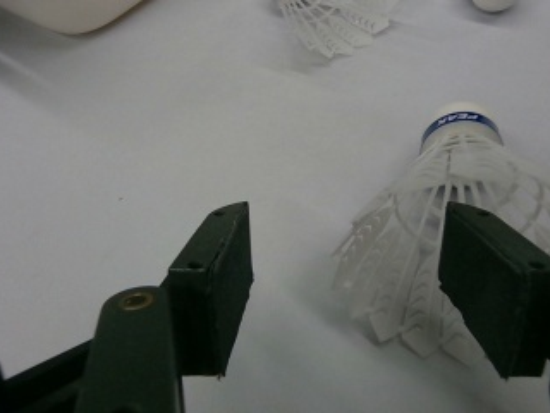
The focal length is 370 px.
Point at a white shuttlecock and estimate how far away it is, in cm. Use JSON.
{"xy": [336, 24], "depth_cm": 20.0}
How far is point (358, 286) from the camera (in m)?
0.119
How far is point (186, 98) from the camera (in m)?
0.185
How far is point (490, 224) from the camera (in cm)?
8.2
